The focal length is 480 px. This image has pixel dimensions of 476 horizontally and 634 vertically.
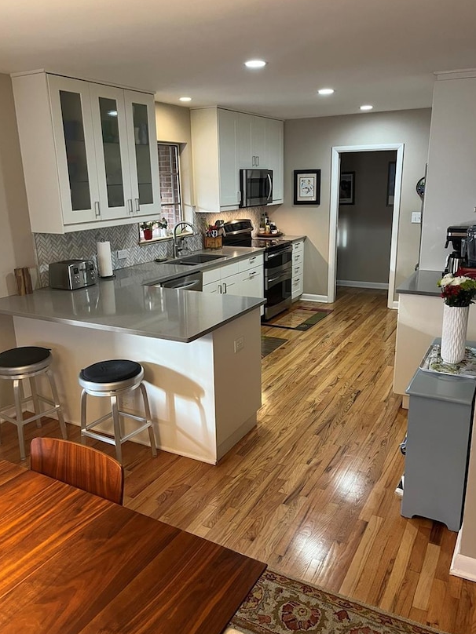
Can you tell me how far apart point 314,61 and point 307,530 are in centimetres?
274

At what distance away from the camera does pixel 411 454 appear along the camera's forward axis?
2.35 m

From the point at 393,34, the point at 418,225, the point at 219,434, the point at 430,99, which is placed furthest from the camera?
the point at 418,225

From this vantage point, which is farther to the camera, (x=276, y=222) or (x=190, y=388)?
(x=276, y=222)

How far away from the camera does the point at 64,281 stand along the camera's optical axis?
3502 millimetres

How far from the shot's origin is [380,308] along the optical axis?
6386 millimetres

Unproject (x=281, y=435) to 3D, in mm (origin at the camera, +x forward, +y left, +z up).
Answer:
(3274, -297, -805)

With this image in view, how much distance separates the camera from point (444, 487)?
231cm

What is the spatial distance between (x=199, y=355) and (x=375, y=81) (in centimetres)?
265

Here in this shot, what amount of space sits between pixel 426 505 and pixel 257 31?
2.48m

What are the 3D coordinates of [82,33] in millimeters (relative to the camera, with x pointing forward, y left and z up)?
(2318, 764, 1391)

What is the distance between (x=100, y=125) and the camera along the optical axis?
348 centimetres

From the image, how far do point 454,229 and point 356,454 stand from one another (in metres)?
1.81

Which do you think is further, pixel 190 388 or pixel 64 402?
pixel 64 402

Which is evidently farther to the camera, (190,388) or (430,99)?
(430,99)

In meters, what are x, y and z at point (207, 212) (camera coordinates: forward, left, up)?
(5.30, 0.34, 1.17)

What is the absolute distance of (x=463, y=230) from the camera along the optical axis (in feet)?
11.5

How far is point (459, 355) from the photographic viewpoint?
2581 millimetres

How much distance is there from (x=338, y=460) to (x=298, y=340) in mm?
2303

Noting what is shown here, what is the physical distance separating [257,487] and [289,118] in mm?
5069

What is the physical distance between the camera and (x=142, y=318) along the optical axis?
9.14 ft

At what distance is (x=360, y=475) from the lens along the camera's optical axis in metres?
2.83

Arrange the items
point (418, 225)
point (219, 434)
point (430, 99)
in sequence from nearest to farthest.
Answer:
1. point (219, 434)
2. point (430, 99)
3. point (418, 225)
